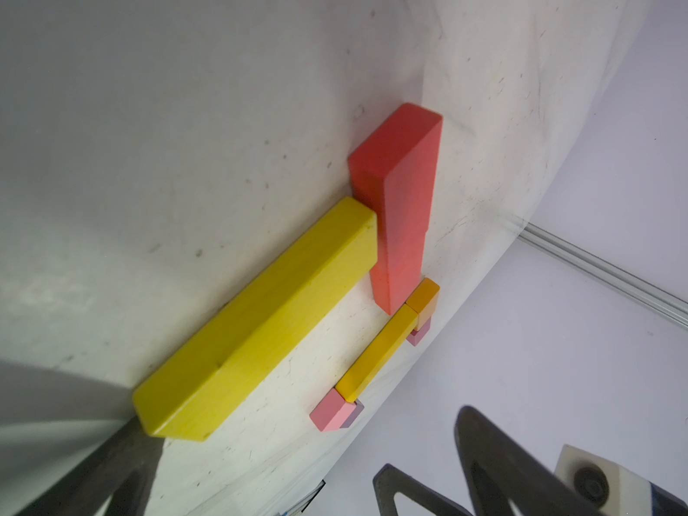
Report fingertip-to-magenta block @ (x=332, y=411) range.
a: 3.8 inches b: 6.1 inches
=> b
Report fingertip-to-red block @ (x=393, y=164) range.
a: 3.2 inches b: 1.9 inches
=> a
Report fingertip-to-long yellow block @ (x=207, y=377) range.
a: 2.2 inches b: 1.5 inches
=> b
